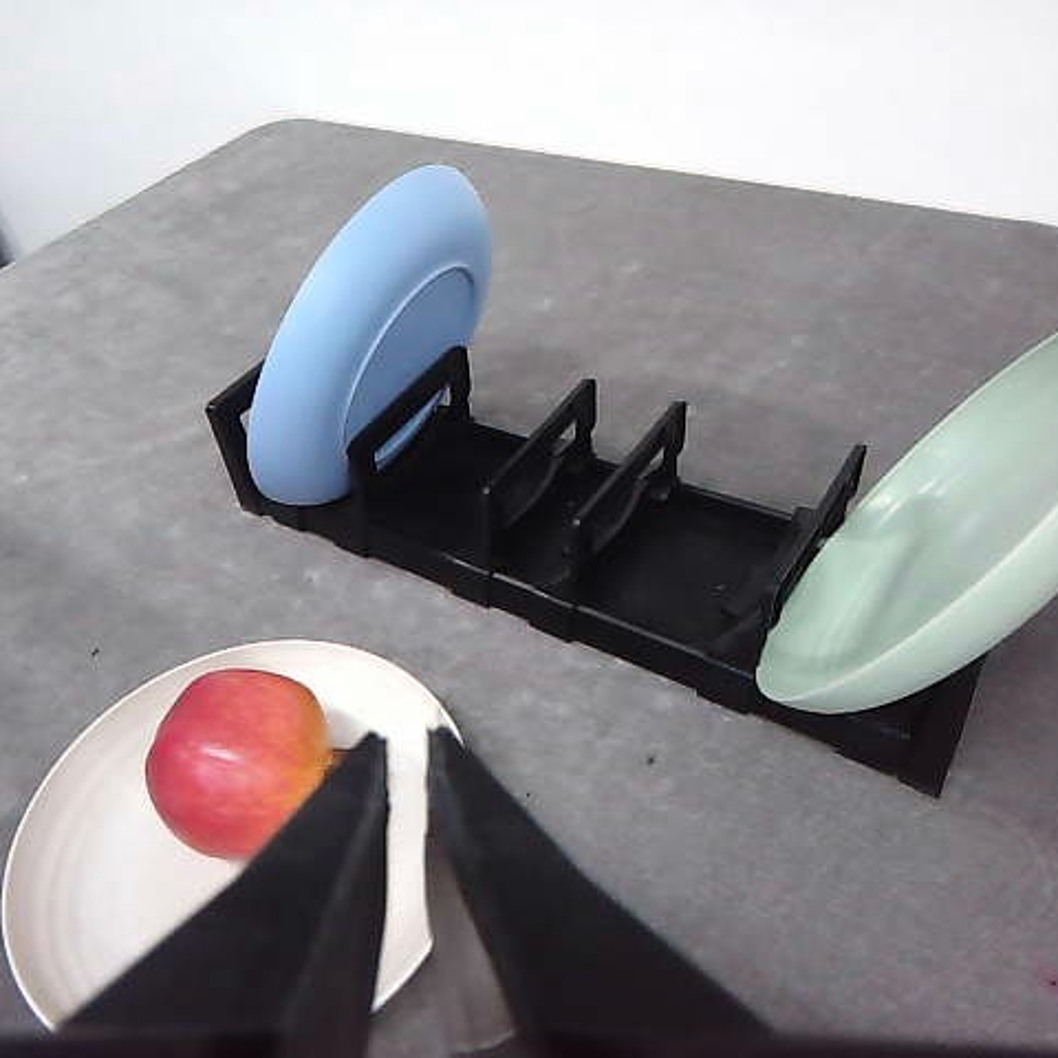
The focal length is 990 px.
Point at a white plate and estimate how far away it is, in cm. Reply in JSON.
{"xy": [100, 880], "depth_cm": 42.8}
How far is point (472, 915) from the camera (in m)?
0.096
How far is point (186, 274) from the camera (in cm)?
85.8
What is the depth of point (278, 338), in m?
0.449
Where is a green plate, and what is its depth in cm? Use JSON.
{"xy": [966, 508], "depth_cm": 44.0}
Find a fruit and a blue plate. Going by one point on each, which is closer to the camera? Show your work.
Fruit: at (241, 750), depth ≈ 39.9 cm
Blue plate: at (393, 292), depth ≈ 46.7 cm
Comparison: 39.9 < 46.7
Answer: fruit
